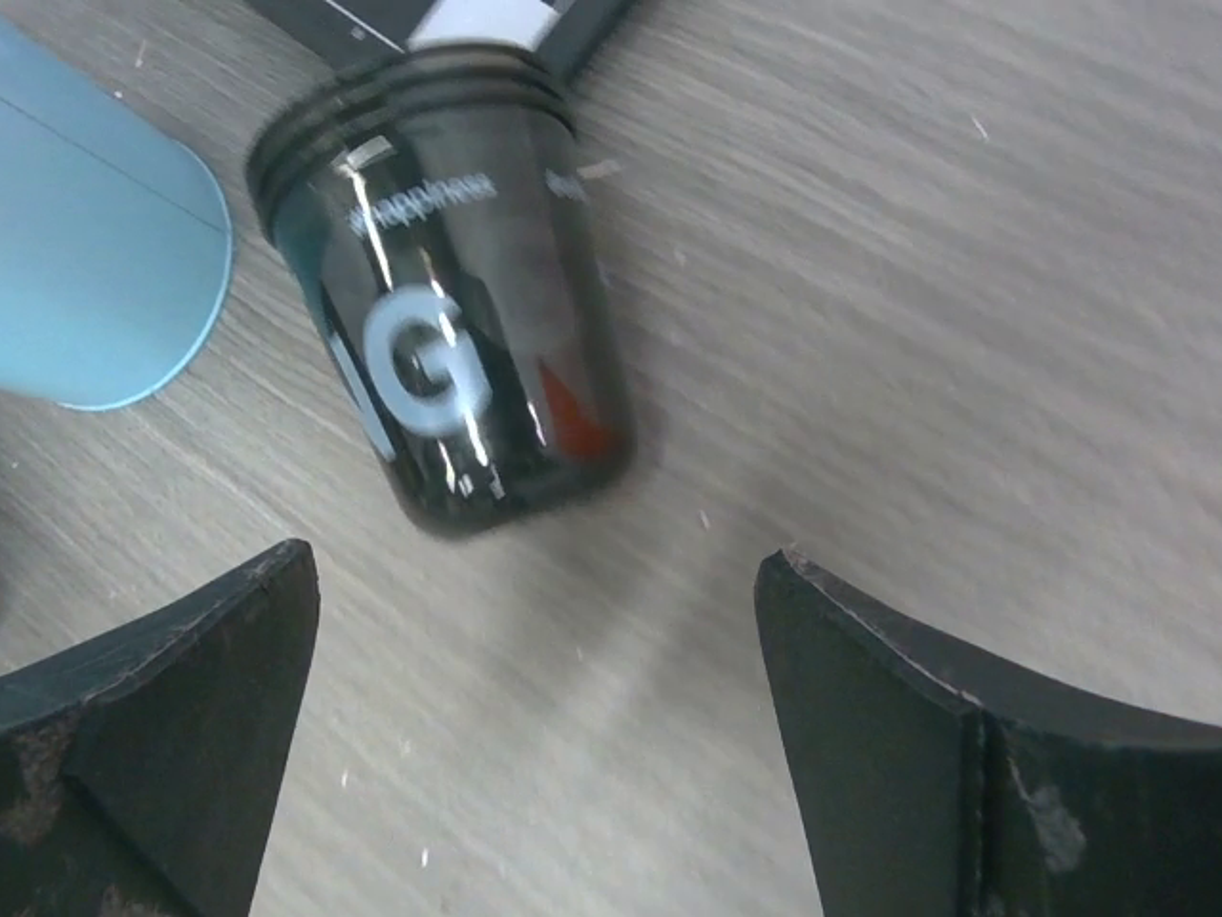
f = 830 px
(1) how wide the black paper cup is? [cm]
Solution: ~7.0 centimetres
